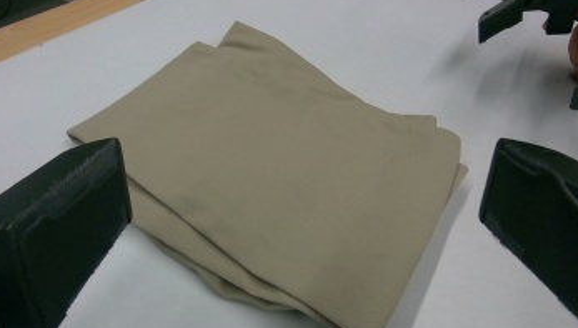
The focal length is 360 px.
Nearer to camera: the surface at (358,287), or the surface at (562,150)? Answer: the surface at (358,287)
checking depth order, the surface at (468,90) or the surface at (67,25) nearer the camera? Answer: the surface at (468,90)
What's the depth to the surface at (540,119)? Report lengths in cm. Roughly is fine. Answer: 31 centimetres
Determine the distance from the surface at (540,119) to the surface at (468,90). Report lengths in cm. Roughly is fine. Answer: 6 centimetres
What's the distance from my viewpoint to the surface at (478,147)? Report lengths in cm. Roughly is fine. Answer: 28 centimetres
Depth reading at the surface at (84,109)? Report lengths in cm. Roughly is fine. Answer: 28 centimetres
